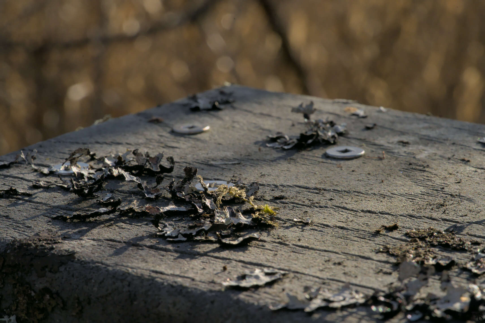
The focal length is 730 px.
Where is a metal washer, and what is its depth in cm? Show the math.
Position in the image: (345, 152)
Endpoints: (325, 152), (365, 152)
Size in pixels = 365 - 325 = 40 px
Physical size ≈ 1.2 cm
Depth = focal length × physical size / size in pixels = 730 × 1.2 / 40 = 21.9 cm
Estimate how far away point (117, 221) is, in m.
0.182
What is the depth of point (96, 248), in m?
0.169
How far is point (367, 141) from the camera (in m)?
0.230
